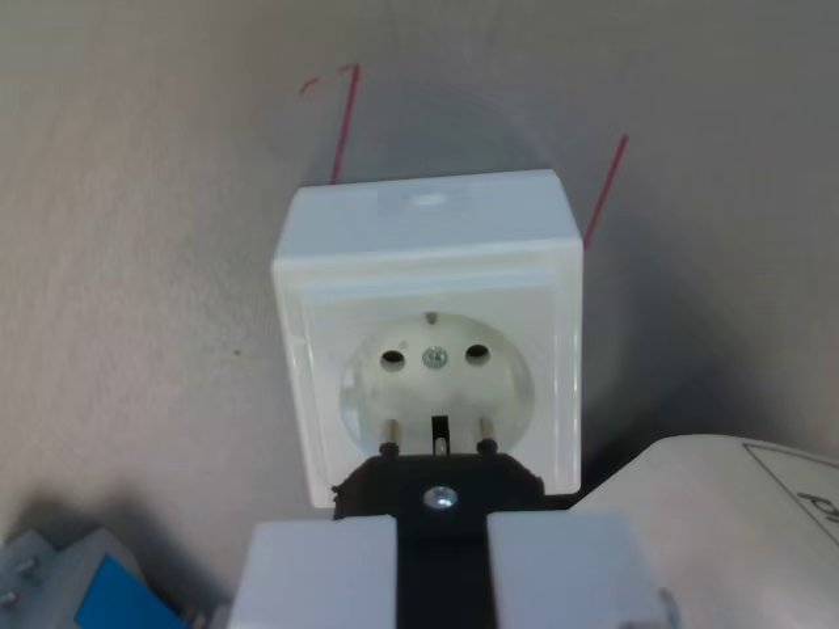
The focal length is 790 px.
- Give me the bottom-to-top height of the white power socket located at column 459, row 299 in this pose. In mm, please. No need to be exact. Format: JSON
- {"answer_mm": 51}
